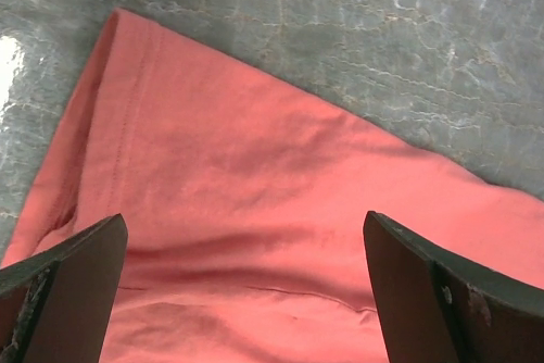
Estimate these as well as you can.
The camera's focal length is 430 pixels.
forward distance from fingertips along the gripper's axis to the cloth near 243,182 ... 70 millimetres
